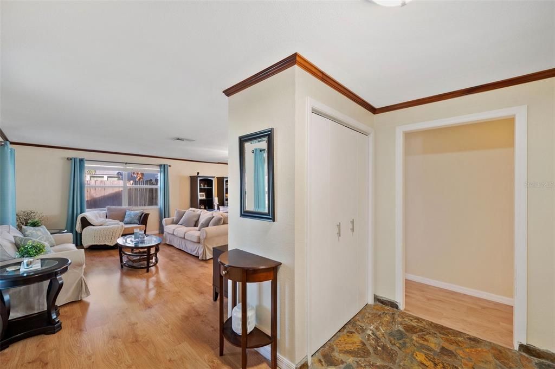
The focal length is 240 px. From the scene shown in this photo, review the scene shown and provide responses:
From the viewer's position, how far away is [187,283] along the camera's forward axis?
353 centimetres

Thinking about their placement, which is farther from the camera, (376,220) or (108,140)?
(108,140)

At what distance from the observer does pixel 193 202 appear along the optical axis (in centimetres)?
796

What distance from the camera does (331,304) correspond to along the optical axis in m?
2.21

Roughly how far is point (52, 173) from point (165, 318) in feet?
17.9

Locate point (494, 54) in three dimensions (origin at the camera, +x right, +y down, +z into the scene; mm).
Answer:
(1585, -946, 1729)

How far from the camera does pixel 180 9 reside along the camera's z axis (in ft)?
4.20

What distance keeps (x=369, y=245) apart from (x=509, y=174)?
6.20ft

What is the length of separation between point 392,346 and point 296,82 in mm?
2413

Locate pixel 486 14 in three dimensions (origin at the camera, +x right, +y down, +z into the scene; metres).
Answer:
(1.18, -0.96, 1.33)

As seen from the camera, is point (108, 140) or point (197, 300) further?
point (108, 140)

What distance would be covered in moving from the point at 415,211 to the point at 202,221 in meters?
3.99

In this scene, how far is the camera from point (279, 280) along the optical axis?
186 cm

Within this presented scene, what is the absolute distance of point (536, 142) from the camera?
6.73 feet

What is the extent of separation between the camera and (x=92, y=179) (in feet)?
21.0

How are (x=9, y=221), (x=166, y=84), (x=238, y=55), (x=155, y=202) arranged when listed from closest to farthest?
(x=238, y=55)
(x=166, y=84)
(x=9, y=221)
(x=155, y=202)

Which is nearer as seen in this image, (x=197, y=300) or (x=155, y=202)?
(x=197, y=300)

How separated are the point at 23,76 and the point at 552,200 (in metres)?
4.63

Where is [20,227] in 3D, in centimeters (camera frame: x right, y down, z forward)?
(-514, 87, 473)

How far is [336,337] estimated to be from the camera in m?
2.22

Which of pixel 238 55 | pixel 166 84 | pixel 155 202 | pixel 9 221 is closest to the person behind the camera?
pixel 238 55

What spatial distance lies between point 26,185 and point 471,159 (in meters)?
8.52

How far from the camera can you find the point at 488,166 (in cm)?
300
